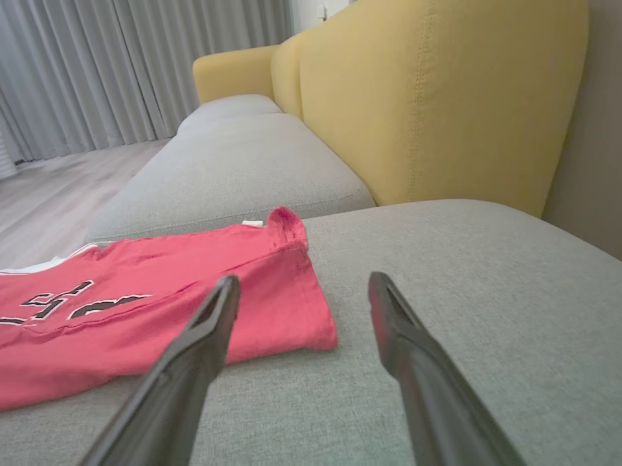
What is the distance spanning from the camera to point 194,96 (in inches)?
127.68

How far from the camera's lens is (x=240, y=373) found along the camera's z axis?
0.194m

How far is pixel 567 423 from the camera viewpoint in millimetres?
159

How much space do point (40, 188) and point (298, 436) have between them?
2786 mm

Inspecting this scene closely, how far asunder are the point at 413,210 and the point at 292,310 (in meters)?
0.263

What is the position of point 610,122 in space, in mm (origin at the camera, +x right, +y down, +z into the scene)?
(463, -172, 504)

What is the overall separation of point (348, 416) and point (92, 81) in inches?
151.56

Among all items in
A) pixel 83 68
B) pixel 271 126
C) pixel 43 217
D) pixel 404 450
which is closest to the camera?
pixel 404 450

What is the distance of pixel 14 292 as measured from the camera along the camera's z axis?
30.2 centimetres

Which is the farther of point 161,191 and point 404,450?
point 161,191

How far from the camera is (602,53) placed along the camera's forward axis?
0.499 metres

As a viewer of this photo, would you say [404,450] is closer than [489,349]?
Yes

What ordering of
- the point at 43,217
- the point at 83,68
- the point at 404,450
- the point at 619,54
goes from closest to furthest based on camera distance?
the point at 404,450 < the point at 619,54 < the point at 43,217 < the point at 83,68

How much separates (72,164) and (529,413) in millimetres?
3483

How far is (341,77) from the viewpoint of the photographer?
794mm

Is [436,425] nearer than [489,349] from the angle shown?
Yes

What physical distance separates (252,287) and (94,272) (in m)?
0.198

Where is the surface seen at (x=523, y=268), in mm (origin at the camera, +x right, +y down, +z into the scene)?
(187, 32, 282)

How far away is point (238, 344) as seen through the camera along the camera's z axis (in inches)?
8.05

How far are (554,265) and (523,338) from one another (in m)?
0.115

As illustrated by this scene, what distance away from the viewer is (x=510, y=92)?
492 mm

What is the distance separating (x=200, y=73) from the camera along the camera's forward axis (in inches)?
98.95

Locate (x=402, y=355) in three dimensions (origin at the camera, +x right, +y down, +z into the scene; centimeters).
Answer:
(2.3, 3.1, 7.8)
